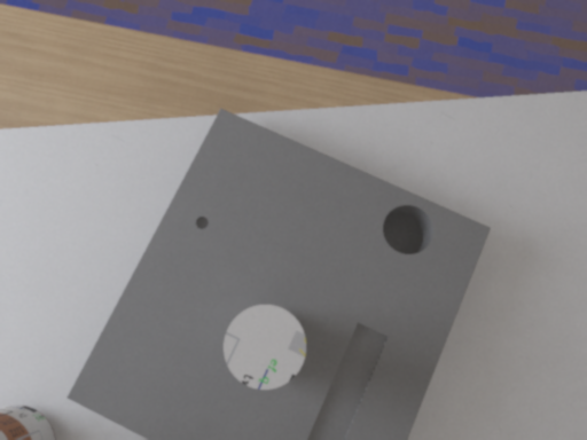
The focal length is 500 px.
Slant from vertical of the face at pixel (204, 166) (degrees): 90
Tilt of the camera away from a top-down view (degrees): 12
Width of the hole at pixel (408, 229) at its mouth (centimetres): 3
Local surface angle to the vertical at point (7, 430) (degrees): 0
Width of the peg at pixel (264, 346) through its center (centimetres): 4
